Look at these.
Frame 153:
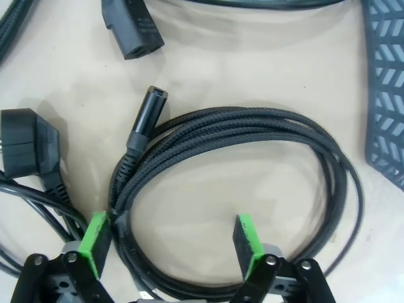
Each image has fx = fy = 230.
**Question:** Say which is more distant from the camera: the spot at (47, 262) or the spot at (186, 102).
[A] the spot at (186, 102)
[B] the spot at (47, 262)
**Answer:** A

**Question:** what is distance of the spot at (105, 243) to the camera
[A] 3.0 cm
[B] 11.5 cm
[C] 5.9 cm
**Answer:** B

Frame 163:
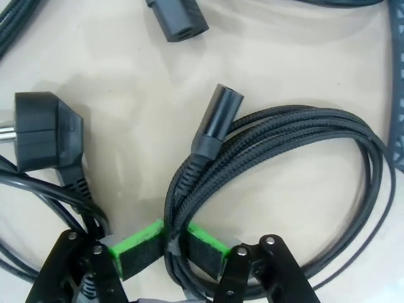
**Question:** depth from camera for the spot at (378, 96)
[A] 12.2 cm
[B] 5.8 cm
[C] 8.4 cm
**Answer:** A

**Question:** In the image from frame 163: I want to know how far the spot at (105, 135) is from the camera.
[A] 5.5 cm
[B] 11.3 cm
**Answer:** B

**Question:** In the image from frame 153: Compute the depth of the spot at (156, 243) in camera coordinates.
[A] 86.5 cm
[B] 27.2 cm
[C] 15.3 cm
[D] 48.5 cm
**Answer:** C

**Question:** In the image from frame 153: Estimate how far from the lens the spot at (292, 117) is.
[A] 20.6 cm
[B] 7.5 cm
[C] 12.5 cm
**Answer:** C

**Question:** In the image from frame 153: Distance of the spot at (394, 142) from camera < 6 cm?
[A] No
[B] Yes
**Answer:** A

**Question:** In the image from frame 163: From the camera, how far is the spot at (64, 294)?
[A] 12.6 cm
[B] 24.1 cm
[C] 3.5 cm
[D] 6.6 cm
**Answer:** D

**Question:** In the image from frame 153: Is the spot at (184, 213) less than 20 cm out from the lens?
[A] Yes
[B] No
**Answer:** A

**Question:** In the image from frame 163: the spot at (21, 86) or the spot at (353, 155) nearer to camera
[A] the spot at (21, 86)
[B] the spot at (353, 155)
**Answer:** A

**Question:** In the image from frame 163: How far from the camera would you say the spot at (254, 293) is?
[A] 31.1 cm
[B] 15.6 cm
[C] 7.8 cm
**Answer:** B

